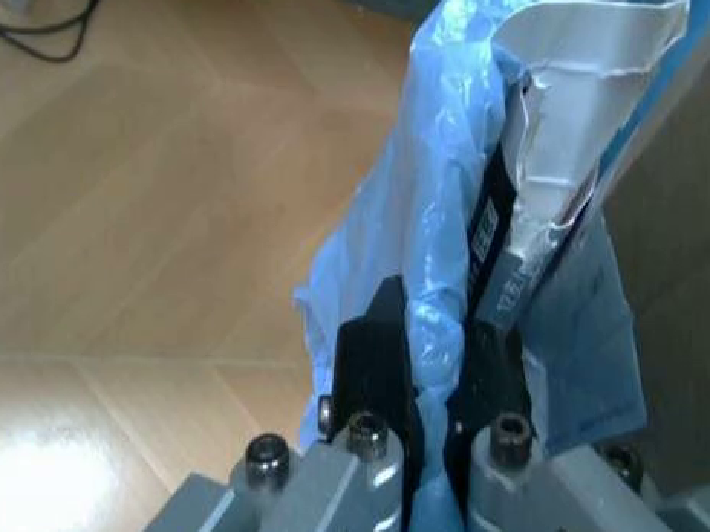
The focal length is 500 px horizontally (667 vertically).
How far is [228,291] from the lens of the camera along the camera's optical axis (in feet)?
2.748

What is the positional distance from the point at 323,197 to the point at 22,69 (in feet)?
1.697

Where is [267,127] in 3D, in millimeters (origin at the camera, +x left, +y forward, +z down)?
(161, 938, -190)

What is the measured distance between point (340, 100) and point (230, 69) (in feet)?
0.695

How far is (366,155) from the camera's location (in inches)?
38.60

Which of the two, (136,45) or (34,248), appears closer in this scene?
(34,248)

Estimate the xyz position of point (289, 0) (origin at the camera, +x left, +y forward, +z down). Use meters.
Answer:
(0.129, 1.028, -0.398)

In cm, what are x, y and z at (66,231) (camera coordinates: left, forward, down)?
(45.1, 79.3, -3.9)

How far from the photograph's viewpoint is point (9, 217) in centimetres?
77.6

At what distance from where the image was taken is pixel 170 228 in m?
0.839

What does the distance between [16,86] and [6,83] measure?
1.3cm

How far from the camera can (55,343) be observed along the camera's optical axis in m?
0.744

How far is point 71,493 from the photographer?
0.695 m

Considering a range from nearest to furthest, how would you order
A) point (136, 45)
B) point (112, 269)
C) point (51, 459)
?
1. point (51, 459)
2. point (112, 269)
3. point (136, 45)

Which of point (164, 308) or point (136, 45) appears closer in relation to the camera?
point (164, 308)

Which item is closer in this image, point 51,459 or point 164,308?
point 51,459

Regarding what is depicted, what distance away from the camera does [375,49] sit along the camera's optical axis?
105.6 cm

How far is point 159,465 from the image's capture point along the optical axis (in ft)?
2.413

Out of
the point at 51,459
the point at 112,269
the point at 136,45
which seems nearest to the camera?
the point at 51,459

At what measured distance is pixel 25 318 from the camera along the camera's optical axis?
0.742 m

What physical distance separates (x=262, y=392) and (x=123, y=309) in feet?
0.777

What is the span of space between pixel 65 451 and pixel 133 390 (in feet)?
0.356

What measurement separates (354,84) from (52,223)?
0.569 meters
